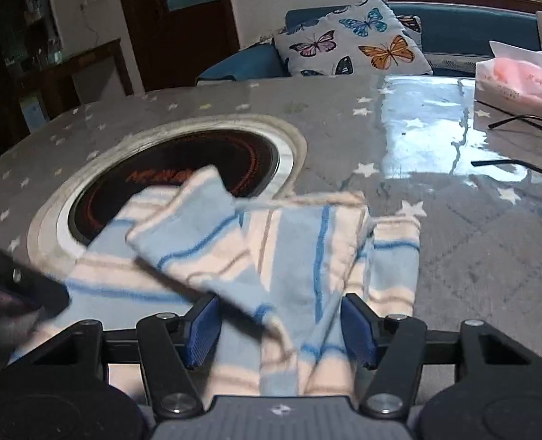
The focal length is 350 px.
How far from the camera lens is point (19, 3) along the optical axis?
7.609 ft

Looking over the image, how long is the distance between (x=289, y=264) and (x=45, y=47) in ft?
9.668

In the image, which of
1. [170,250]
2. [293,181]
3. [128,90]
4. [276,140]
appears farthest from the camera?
[128,90]

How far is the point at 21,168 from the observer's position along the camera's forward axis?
51.7 cm

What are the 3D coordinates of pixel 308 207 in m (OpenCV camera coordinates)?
(0.023, -0.008, 0.219)

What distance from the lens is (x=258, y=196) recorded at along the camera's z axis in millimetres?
300

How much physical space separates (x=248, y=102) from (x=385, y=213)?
33.3 centimetres

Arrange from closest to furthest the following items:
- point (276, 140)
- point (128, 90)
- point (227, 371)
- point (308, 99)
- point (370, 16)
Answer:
point (227, 371) < point (276, 140) < point (308, 99) < point (370, 16) < point (128, 90)

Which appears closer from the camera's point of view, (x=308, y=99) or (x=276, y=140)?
(x=276, y=140)

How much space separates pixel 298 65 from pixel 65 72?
1.511m

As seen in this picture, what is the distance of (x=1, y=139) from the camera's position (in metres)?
3.452

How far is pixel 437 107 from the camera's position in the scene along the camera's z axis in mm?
391

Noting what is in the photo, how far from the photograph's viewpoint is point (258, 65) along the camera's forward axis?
1.437 metres

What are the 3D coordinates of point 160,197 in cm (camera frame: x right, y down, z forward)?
(-8.7, -1.8, 26.7)

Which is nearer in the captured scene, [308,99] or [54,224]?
[54,224]

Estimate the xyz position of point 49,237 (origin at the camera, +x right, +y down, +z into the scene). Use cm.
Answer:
(-22.8, 1.8, 31.0)

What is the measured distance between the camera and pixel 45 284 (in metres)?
0.158

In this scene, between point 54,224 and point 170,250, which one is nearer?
point 170,250

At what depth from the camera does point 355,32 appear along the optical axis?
54.22 inches

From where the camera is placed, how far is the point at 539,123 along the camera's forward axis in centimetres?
31.4

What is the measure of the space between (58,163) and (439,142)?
52.7 cm

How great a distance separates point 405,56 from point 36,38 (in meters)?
3.299

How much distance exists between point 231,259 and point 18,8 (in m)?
3.955
